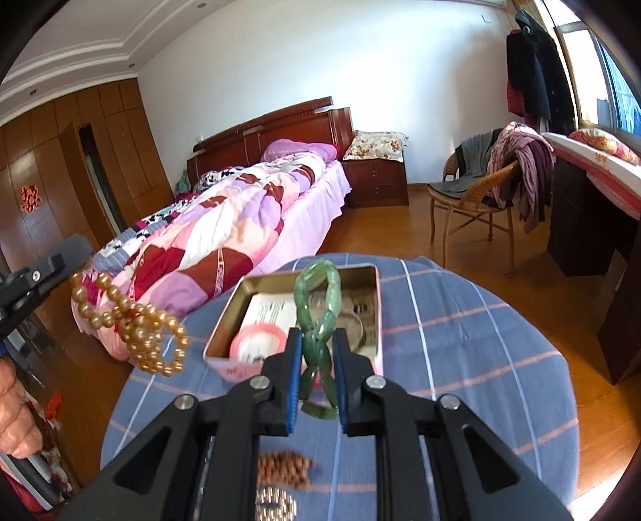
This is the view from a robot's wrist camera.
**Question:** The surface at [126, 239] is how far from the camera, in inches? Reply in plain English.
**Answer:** From the viewpoint of this photo, the surface at [126, 239] is 56.0 inches away.

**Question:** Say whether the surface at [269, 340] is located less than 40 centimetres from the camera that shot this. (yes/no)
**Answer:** yes

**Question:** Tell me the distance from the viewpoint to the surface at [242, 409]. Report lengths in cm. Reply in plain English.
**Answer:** Measured from the camera, the surface at [242, 409] is 6.3 centimetres away.

